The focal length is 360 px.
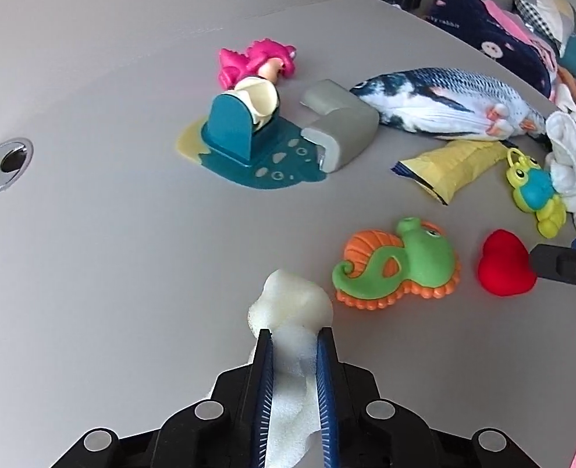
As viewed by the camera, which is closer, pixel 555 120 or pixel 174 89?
pixel 555 120

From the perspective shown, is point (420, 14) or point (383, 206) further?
point (420, 14)

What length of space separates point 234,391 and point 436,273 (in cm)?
13.7

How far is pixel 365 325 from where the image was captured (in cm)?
18.7

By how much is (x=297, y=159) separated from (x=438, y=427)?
194 millimetres

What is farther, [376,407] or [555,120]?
[555,120]

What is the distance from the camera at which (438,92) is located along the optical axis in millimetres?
253

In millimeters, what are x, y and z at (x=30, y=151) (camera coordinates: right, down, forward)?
(-209, -72, 233)

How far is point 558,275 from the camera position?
5.86 inches

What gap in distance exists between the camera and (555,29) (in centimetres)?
119.3

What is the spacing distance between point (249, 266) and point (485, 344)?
0.491 ft

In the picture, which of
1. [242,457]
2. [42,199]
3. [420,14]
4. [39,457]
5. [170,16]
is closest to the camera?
[242,457]

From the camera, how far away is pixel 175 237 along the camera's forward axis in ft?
0.671

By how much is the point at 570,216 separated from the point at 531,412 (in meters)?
0.204

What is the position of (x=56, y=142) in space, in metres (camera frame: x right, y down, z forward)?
(-0.186, -0.077, 0.240)

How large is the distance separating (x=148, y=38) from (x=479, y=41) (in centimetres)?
60.5

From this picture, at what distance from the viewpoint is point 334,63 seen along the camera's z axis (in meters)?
0.338

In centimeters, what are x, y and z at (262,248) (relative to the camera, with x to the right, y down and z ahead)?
(-1.5, 0.8, 20.7)

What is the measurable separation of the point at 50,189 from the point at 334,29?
361mm

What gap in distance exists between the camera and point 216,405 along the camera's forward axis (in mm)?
77

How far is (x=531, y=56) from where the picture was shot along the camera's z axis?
1.764ft

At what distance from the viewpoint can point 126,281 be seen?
185mm

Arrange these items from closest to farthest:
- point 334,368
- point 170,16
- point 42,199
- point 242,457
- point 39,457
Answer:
point 242,457 < point 334,368 < point 39,457 < point 42,199 < point 170,16
